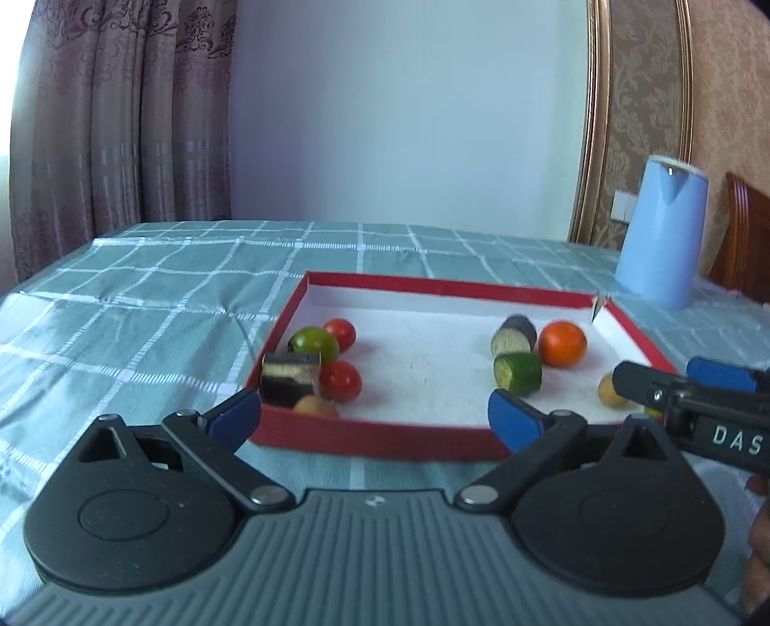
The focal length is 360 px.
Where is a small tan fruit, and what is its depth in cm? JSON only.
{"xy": [315, 406], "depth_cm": 18.9}
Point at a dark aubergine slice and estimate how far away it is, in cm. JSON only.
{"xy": [290, 378], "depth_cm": 20.5}
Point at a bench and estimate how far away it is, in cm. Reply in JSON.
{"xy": [145, 308], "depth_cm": 31.1}
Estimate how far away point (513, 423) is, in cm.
11.0
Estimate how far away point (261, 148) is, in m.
1.176
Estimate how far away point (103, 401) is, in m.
0.192
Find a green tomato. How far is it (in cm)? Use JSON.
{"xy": [315, 343], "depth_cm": 23.8}
